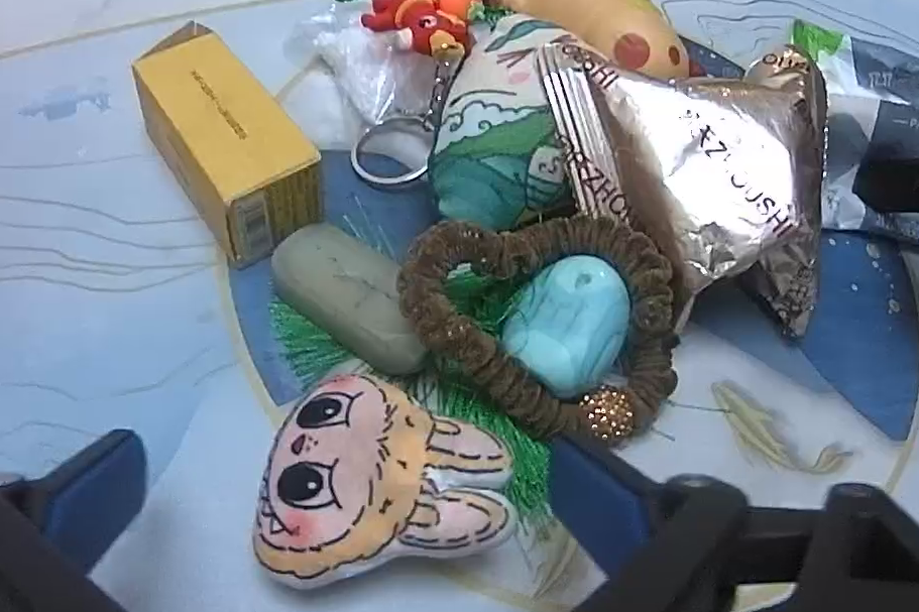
From the camera's view, to reach the yellow carton at <253, 176>, which way must the foil packet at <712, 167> travel horizontally? Format: JSON
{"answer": "left"}

If someone slid the charm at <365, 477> over to the foil packet, would it travel up or down in the frame? Format: JSON
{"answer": "up"}

Measured from the charm, is the yellow carton at <253, 176> up or down in the camera frame? Format: JSON
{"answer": "up"}

Answer right or left: where is the charm relative to the foil packet in the photo? Format: JSON
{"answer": "left"}

From what you can see, is the charm narrow enough to fit between fingers opened to 4.7 inches? Format: JSON
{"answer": true}

